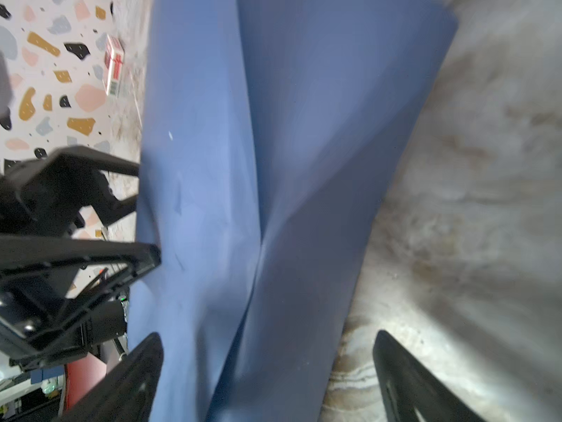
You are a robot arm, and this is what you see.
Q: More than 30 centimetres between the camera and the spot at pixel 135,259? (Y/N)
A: N.
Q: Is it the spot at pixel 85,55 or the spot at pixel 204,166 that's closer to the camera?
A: spot at pixel 204,166
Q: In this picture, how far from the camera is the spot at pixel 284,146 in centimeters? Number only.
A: 6.2
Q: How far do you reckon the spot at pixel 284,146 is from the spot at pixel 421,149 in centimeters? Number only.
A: 7.8
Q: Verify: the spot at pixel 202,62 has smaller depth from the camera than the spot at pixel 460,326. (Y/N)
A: Y.
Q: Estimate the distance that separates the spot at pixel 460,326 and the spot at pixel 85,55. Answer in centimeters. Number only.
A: 76.4
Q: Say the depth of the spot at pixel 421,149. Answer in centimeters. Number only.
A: 10.9
